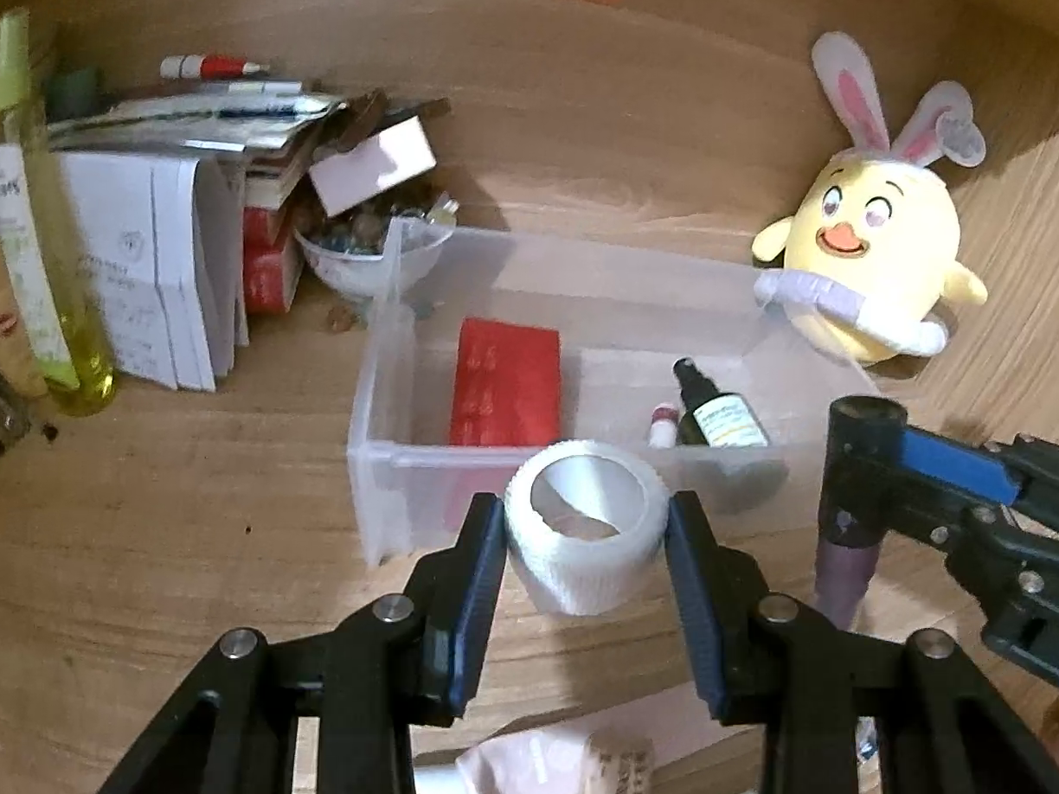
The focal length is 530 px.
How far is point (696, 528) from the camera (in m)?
0.104
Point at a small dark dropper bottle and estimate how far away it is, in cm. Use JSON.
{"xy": [718, 413], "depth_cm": 26.8}
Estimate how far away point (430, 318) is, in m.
0.312
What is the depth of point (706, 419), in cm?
26.9
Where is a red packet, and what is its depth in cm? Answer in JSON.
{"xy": [506, 382], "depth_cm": 27.3}
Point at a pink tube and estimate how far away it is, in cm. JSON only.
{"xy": [519, 767], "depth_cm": 14.5}
